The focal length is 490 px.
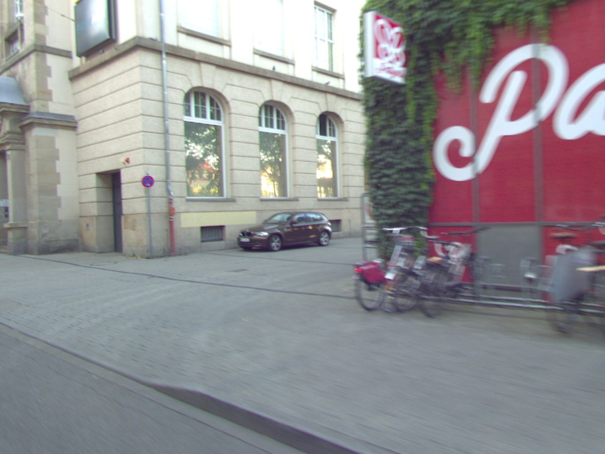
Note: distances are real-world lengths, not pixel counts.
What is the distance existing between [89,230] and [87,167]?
2.47 m

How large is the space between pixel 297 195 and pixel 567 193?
15.9m

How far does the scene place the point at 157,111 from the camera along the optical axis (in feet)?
56.8

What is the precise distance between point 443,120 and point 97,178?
15766 millimetres

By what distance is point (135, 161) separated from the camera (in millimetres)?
17391

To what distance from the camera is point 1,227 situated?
23.2 meters

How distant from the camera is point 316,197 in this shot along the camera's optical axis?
22.7 metres

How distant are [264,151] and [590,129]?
1616cm

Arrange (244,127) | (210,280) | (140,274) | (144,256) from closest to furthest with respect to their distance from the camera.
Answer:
(210,280) → (140,274) → (144,256) → (244,127)

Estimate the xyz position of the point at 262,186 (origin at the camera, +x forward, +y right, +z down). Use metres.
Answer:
(21.24, -1.71, -1.71)

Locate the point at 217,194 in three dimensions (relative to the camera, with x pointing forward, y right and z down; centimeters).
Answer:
(1962, -330, -126)

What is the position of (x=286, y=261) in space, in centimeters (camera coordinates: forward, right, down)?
(1510, -45, 102)

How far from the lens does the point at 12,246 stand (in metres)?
20.6

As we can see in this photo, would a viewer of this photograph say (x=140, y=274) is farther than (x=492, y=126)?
Yes

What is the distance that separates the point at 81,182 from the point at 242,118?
7.03 m

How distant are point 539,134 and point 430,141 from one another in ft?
6.06

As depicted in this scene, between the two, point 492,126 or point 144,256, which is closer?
point 492,126

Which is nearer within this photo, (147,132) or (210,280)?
(210,280)

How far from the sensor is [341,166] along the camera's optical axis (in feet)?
80.1

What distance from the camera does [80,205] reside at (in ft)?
68.6

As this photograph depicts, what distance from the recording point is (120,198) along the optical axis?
18.2 m

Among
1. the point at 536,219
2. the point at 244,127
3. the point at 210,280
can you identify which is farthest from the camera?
the point at 244,127

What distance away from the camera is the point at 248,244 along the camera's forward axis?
18113 millimetres
